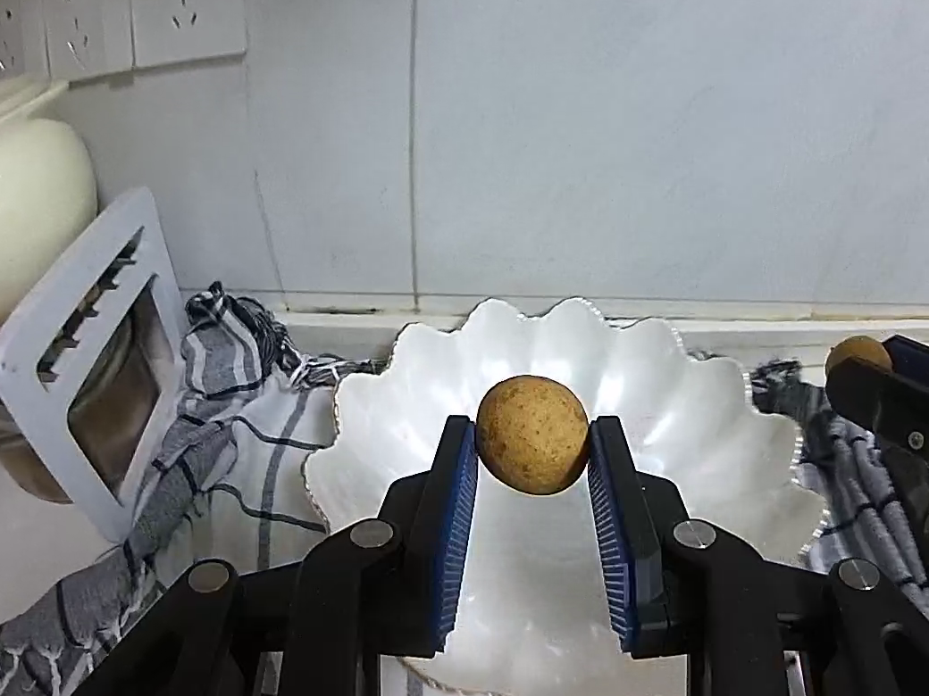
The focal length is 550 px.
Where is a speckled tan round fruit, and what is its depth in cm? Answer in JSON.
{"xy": [530, 419], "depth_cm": 11.3}
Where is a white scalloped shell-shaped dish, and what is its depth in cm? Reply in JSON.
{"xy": [535, 642], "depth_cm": 24.6}
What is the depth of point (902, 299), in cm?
45.5
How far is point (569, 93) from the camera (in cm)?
32.7
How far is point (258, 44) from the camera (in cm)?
28.5
